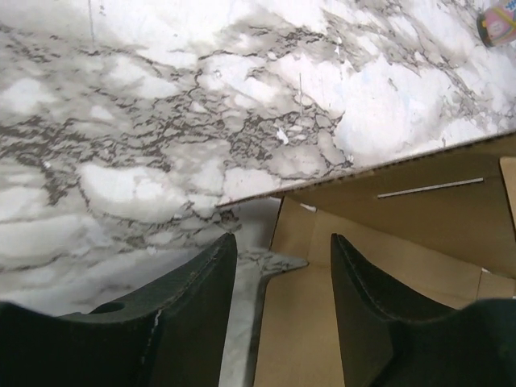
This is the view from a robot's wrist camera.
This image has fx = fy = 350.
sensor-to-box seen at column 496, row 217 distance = 15.4 centimeters
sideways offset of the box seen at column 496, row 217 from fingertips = right: 9.5 centimeters
